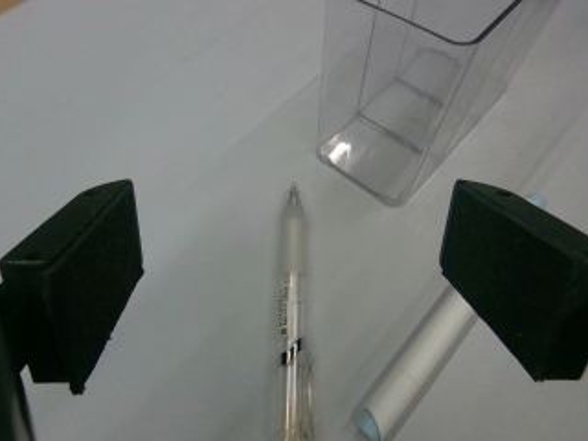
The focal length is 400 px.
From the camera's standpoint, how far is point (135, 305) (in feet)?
0.639

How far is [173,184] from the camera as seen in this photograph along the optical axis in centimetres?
23.1

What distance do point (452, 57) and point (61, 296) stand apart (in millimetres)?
135

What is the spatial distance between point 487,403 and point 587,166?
0.148 meters

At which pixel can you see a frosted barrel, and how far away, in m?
[291, 304], 0.188 m

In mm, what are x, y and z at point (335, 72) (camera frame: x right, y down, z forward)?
(18, -65, 177)

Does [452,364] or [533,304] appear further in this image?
[452,364]

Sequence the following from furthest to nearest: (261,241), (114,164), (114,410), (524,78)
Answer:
(524,78)
(114,164)
(261,241)
(114,410)

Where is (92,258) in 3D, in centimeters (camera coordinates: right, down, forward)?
(-4.0, 0.7, 7.6)

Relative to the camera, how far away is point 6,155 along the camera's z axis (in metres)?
0.244

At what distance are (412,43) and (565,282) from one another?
0.100 meters

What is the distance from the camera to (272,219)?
0.718 feet

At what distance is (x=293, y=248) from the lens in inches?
8.00

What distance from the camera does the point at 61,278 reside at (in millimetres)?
66

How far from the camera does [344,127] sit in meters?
0.200

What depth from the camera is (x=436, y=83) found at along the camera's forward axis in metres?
0.148

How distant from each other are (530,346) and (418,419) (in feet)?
0.351

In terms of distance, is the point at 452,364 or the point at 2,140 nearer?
the point at 452,364
